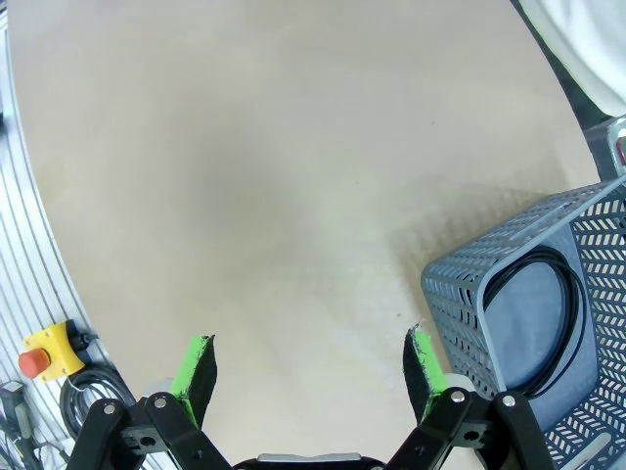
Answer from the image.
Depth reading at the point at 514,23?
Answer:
32.5 centimeters
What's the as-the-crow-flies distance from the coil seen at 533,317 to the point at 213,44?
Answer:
44.1 centimeters
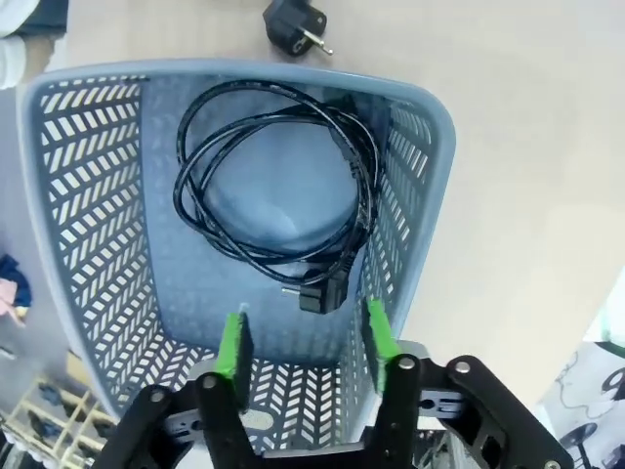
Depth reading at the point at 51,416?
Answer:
195.6 centimeters
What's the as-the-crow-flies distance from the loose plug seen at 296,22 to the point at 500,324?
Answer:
33.6 centimeters
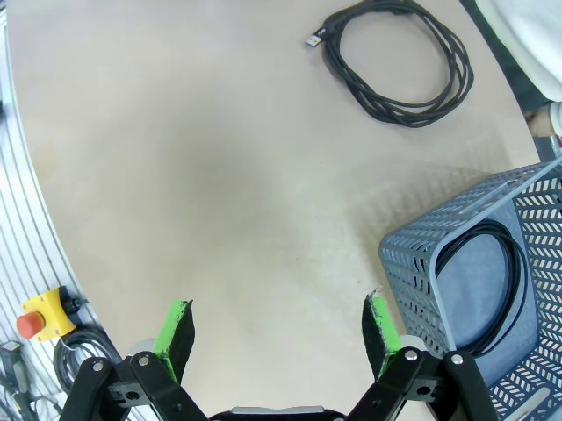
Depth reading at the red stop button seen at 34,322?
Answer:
35.6 centimeters
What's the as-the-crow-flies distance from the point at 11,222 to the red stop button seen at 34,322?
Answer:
19.9 centimeters
